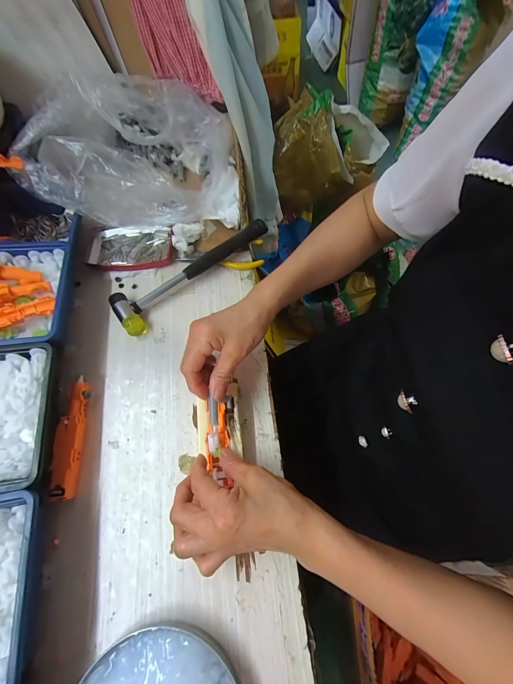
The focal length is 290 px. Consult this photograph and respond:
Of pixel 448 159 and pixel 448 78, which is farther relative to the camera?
pixel 448 78

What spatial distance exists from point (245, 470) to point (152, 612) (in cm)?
16.0

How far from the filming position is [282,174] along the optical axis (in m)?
0.799

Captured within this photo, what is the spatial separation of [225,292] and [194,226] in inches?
4.01

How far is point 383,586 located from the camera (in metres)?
0.201

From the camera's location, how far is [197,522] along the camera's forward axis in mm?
222

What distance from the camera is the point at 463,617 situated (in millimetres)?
189

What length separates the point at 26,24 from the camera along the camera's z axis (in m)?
0.402

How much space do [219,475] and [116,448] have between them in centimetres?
12.6

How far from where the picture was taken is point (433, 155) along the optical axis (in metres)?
0.224

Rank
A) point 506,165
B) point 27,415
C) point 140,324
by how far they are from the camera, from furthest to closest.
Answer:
point 140,324 > point 27,415 > point 506,165

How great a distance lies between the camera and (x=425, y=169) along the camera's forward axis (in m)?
0.232

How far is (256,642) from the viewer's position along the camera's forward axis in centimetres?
24.1

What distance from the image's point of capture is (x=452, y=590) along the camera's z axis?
202 millimetres

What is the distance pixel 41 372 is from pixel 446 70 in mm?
1708

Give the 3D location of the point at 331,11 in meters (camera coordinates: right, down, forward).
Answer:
(0.432, -1.882, 1.678)

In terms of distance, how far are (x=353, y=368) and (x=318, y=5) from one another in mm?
2528

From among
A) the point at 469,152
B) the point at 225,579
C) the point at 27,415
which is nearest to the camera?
the point at 469,152

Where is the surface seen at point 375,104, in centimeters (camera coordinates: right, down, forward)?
(60.5, -120.4, 147.6)

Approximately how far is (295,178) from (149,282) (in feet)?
1.896

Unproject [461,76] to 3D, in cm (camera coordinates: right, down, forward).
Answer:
(82.1, -105.7, 115.3)

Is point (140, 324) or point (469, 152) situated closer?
point (469, 152)

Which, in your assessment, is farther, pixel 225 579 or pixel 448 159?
pixel 225 579
